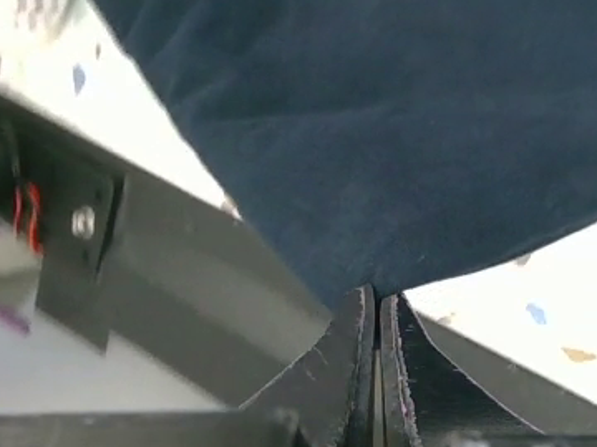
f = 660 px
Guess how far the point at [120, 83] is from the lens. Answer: 15.9 in
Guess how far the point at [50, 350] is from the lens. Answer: 18.5 in
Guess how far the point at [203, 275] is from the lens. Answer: 15.3 in
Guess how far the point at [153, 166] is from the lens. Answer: 15.8 in
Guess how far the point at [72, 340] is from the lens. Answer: 17.9 in
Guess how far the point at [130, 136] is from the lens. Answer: 16.0 in
